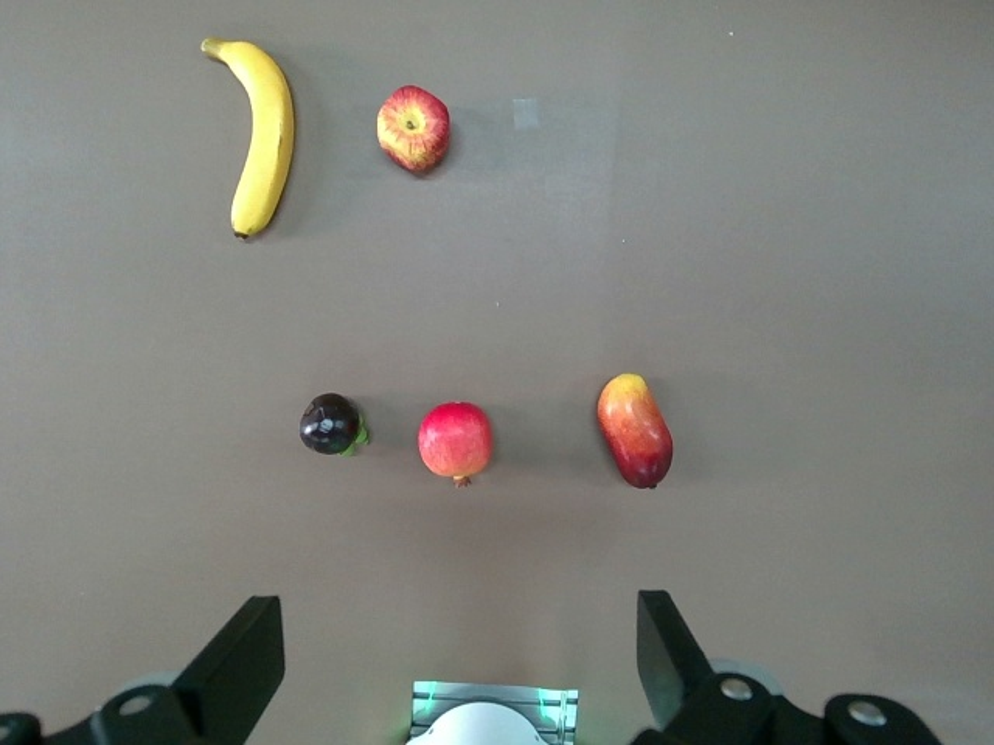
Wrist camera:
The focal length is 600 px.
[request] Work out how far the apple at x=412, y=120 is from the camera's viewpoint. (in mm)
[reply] 549
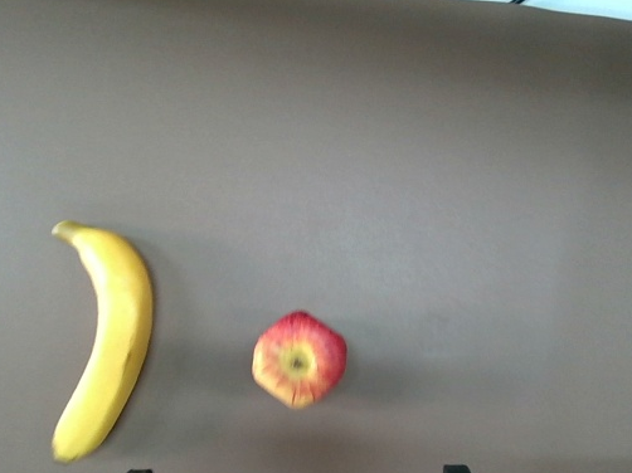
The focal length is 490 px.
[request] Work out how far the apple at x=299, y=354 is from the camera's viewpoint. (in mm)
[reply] 344
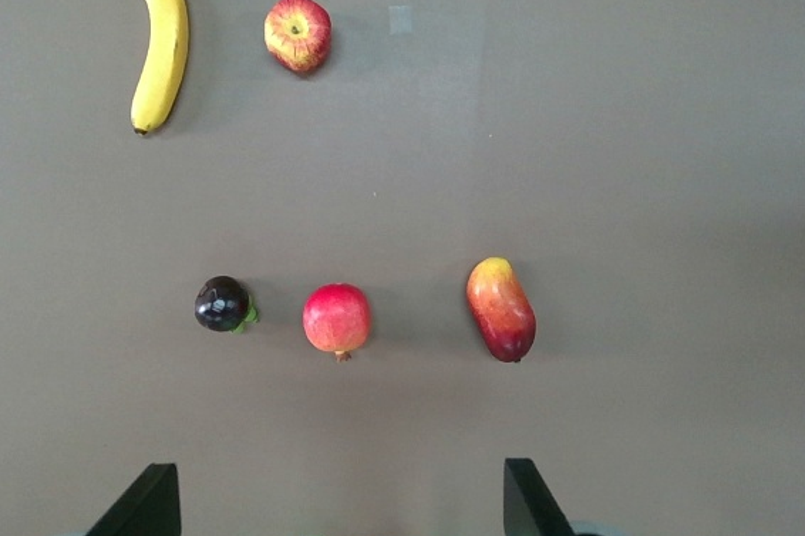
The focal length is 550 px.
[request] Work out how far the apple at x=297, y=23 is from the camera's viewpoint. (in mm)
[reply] 549
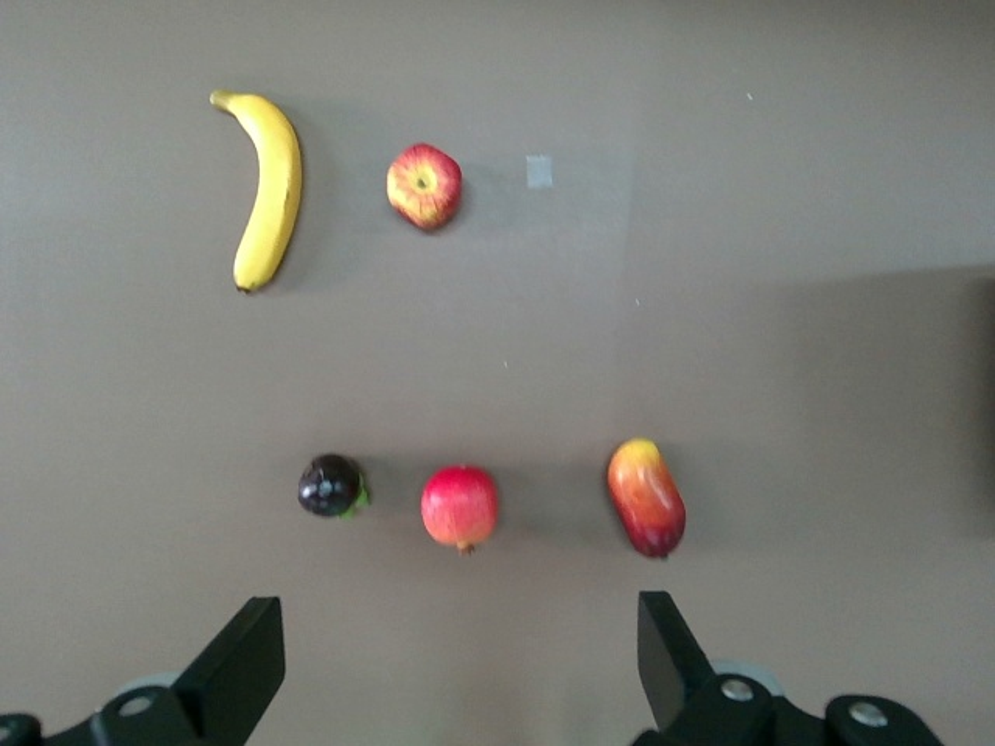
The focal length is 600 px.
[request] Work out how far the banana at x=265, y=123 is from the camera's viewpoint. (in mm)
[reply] 558
